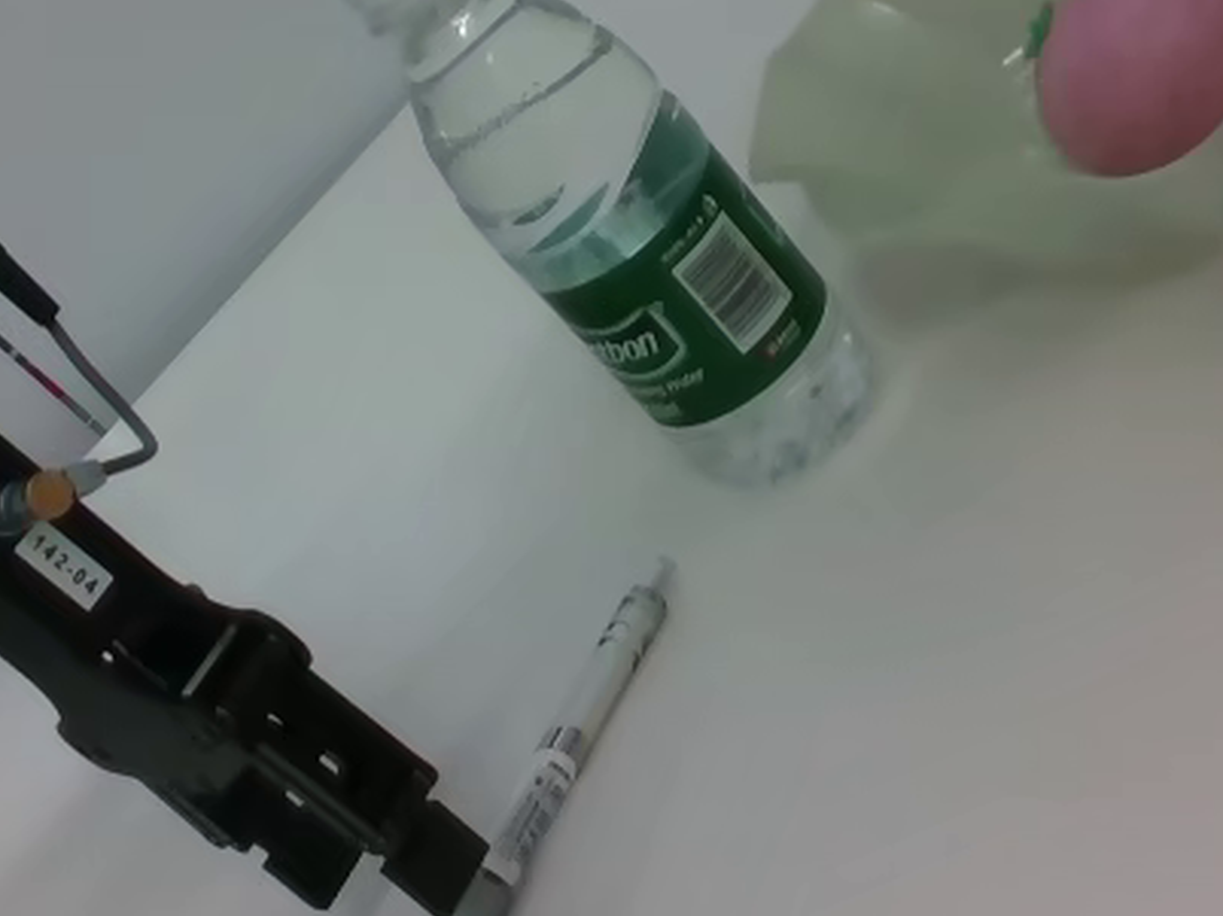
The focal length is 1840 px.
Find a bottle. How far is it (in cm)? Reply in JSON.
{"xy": [561, 141], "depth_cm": 44.0}
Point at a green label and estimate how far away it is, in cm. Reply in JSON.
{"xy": [710, 314], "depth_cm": 45.6}
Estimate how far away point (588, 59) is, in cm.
44.3
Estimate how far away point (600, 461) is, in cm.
55.4
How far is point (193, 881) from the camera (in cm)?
54.1
